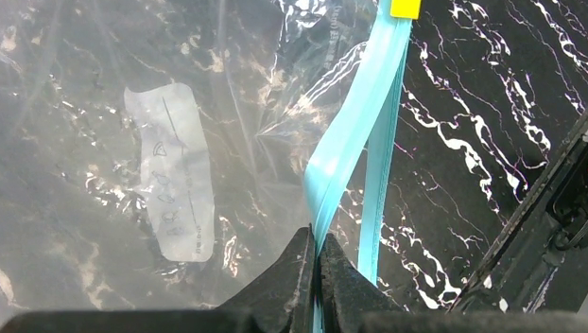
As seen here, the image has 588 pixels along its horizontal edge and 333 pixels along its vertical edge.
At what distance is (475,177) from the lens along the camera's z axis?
1.407ft

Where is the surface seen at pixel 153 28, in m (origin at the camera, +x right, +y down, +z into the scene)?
(-0.116, -0.114, 0.356)

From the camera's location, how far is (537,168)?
46.2 centimetres

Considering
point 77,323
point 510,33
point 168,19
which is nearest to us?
point 77,323

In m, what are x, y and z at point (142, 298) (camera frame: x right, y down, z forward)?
(-0.111, 0.097, 0.302)

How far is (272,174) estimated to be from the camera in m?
0.357

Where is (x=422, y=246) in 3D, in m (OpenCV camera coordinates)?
(0.126, 0.078, 0.388)

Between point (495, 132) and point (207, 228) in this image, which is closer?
point (207, 228)

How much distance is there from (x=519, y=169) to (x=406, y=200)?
0.163 metres

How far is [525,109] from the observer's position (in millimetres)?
479

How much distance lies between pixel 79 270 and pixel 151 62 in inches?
6.71

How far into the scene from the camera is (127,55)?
13.51 inches

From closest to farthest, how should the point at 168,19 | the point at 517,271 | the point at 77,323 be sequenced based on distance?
the point at 77,323, the point at 168,19, the point at 517,271

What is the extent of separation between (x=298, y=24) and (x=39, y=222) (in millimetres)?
276

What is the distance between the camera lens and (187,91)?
1.154ft

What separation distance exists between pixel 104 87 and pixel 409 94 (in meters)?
0.286

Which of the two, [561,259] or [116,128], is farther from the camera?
[561,259]

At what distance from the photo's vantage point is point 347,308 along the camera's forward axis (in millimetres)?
77

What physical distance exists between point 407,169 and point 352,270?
318 mm

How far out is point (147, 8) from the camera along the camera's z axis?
35.8 centimetres

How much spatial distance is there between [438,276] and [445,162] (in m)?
0.119

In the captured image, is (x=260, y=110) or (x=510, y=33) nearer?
(x=260, y=110)

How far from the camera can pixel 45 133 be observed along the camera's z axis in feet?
1.017
